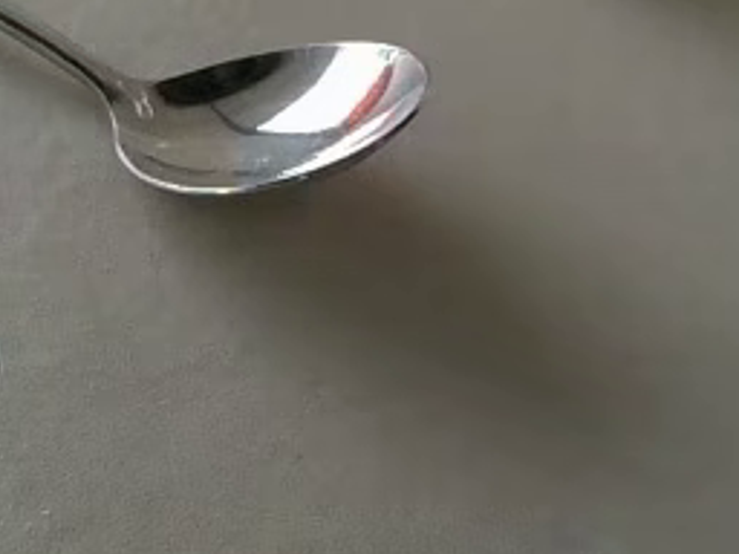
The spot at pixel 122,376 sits 16.5cm from the camera.
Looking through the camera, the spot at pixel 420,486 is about 16.7cm away.
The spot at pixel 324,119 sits 18.3cm from the camera.
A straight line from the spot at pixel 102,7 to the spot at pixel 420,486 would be 11.2cm long.
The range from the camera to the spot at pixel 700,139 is 23.5cm.
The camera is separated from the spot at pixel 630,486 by 17.6cm.
